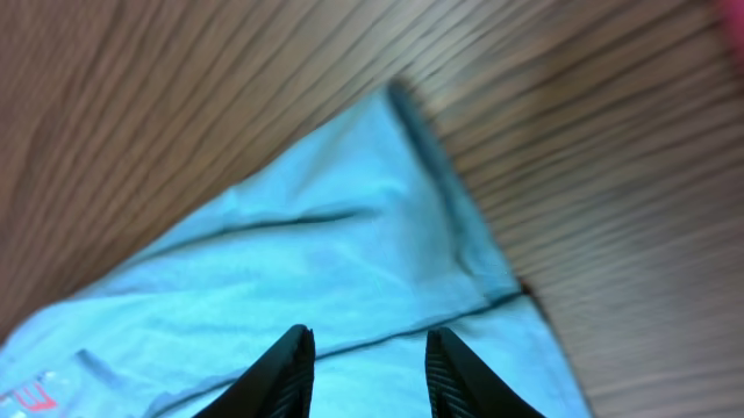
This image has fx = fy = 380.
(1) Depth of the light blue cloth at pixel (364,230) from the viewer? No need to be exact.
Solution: 7 in
